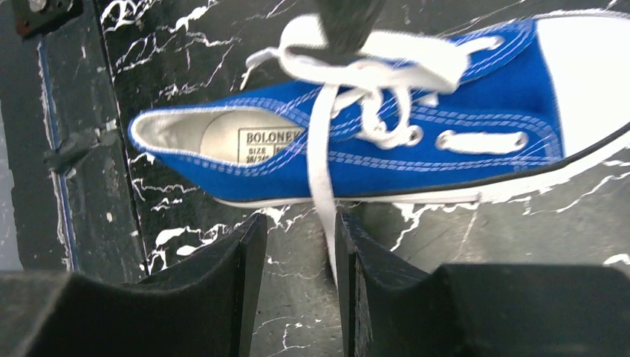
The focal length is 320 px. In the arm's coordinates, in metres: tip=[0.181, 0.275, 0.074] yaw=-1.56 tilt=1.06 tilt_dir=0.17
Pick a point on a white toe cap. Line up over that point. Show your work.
White toe cap: pixel (585, 41)
Where the gripper would land: (327, 224)
Error right in the image ≈ 0.132 m
Error up in the image ≈ 0.080 m
Image right, in the arm's axes = (cos(yaw), sin(yaw)) = (cos(-1.56), sin(-1.56)) = (0.011, -1.000)
Image up, in the arm's axes = (-sin(yaw), cos(yaw)) = (1.000, 0.011)
Move = error right × image right + error up × image up = 0.132 × (0.011, -1.000) + 0.080 × (1.000, 0.011) = (0.081, -0.131) m
Goal = tip + move = (0.181, 0.275) + (0.081, -0.131) = (0.262, 0.144) m
Distance to move = √(0.081² + (-0.131)²) = 0.154 m
Lined up to begin with (within 0.02 m)? 0.154 ≥ 0.02, so no
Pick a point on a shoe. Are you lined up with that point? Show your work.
Shoe: pixel (466, 118)
Where the gripper would land: (327, 224)
Error right in the image ≈ 0.076 m
Error up in the image ≈ 0.044 m
Image right, in the arm's axes = (cos(yaw), sin(yaw)) = (cos(-1.56), sin(-1.56)) = (0.011, -1.000)
Image up, in the arm's axes = (-sin(yaw), cos(yaw)) = (1.000, 0.011)
Move = error right × image right + error up × image up = 0.076 × (0.011, -1.000) + 0.044 × (1.000, 0.011) = (0.045, -0.076) m
Goal = tip + move = (0.181, 0.275) + (0.045, -0.076) = (0.226, 0.199) m
Distance to move = √(0.045² + (-0.076)²) = 0.088 m
Lined up (within 0.02 m)? 0.088 ≥ 0.02, so no
